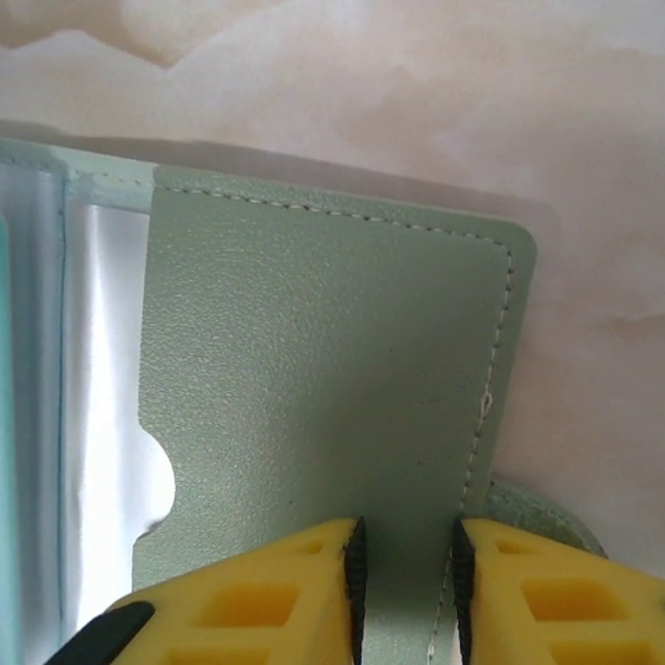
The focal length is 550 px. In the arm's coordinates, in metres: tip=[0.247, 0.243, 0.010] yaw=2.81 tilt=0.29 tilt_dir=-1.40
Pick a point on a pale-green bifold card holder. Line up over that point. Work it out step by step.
Pale-green bifold card holder: at (330, 333)
Going straight down, the gripper lands at: (412, 544)
Error right in the picture: about -0.013 m
Error up in the picture: about 0.037 m
Picture right, in the arm's axes = (cos(yaw), sin(yaw)) = (cos(2.81), sin(2.81)) = (-0.946, 0.326)
Picture up, in the arm's axes = (-sin(yaw), cos(yaw)) = (-0.326, -0.946)
Move = error right * picture right + error up * picture up = -0.013 * (-0.946, 0.326) + 0.037 * (-0.326, -0.946) = (0.000, -0.039) m
Target = tip + move = (0.247, 0.243) + (0.000, -0.039) = (0.247, 0.204) m
Distance to move = sqrt(0.000^2 + (-0.039)^2) = 0.039 m
Already lined up (within 0.02 m)? 0.039 >= 0.02, so no
